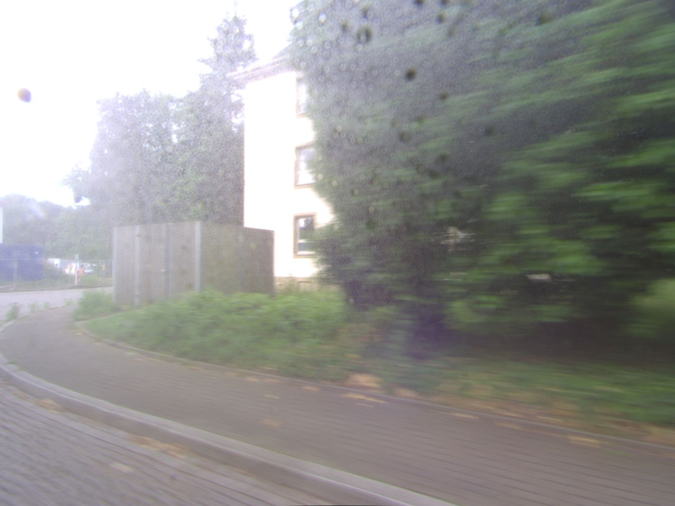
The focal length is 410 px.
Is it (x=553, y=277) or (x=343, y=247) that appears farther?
(x=343, y=247)

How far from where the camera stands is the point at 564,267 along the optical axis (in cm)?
376

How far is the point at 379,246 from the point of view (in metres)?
4.96

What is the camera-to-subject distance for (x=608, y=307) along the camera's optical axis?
4.48m

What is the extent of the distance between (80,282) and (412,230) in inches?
1408

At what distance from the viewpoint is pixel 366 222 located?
483cm

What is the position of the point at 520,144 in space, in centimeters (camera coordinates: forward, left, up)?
(413, -181, 103)

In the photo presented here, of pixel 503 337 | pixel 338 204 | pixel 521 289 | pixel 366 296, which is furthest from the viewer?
pixel 503 337

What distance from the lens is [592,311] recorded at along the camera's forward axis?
426 centimetres

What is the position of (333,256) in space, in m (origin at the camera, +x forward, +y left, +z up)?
(5.75, 0.06, -0.05)

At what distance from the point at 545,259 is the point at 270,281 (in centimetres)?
1103

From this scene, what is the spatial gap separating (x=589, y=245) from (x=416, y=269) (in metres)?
1.78

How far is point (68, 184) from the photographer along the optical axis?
77.3 meters

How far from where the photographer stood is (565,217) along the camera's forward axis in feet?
13.1

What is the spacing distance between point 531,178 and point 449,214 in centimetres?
81

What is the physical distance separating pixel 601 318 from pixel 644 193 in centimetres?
205

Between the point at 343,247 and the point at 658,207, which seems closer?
the point at 658,207

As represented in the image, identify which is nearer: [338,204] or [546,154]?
[546,154]

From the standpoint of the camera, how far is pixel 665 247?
3.78 metres

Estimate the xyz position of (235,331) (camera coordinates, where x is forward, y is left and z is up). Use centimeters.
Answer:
(680, 169, -125)

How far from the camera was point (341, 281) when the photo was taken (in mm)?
5932

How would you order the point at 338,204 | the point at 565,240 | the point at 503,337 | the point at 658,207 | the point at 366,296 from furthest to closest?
the point at 503,337 > the point at 366,296 > the point at 338,204 > the point at 565,240 > the point at 658,207

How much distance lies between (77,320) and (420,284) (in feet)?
32.6
